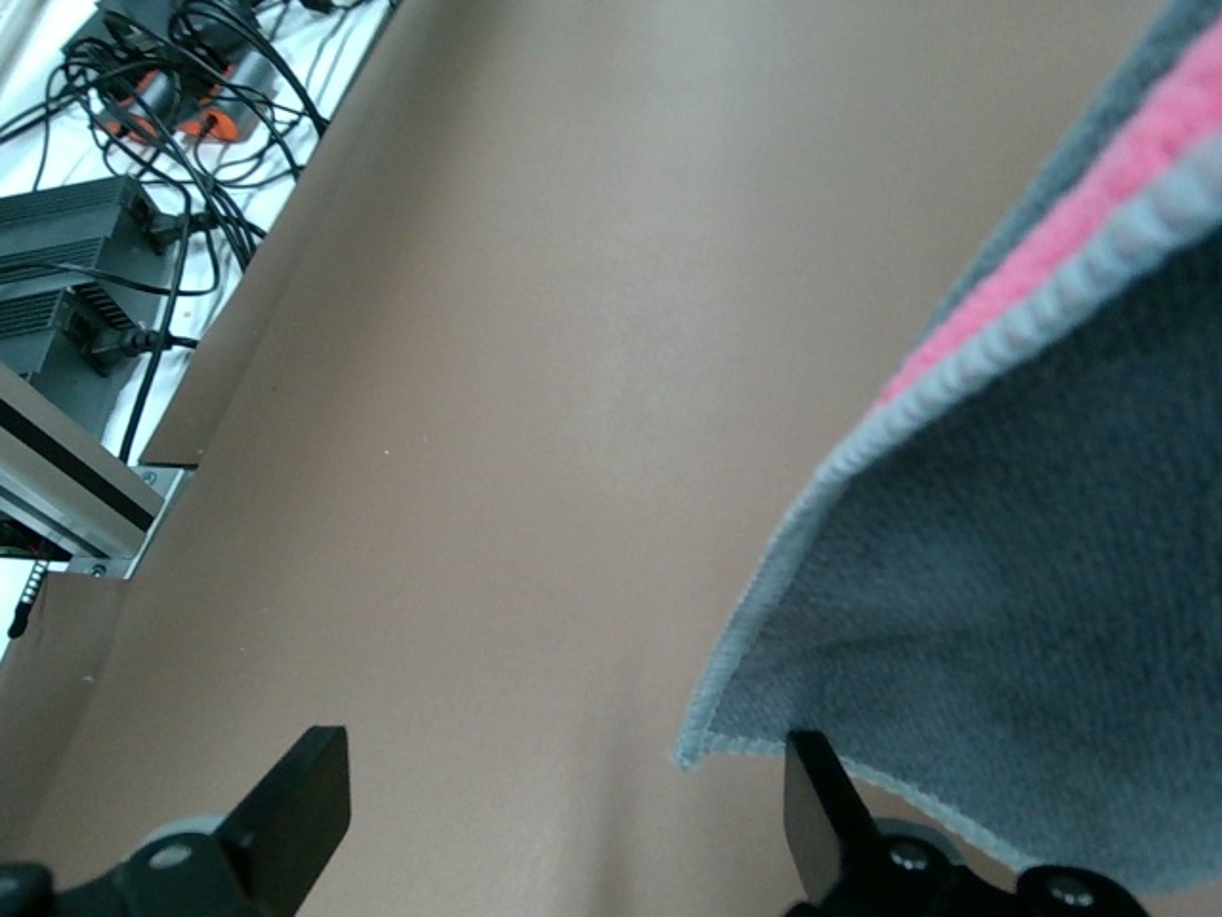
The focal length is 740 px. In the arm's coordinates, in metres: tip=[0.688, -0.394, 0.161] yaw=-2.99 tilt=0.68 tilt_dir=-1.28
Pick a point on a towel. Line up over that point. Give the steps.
Towel: pixel (982, 600)
Spot straight below the gripper: (642, 838)
Error right in the picture ~ 0.094 m
Error up in the picture ~ 0.025 m
Picture right, in the arm's axes = (cos(yaw), sin(yaw)) = (cos(-2.99), sin(-2.99)) = (-0.989, -0.151)
Picture up, in the arm's axes = (-sin(yaw), cos(yaw)) = (0.151, -0.989)
Move = error right * picture right + error up * picture up = 0.094 * (-0.989, -0.151) + 0.025 * (0.151, -0.989) = (-0.089, -0.039) m
New position = tip + move = (0.688, -0.394) + (-0.089, -0.039) = (0.599, -0.433) m
Length of the move = sqrt((-0.089)**2 + (-0.039)**2) = 0.097 m
Lined up to begin with (within 0.02 m)? 0.097 >= 0.02, so no
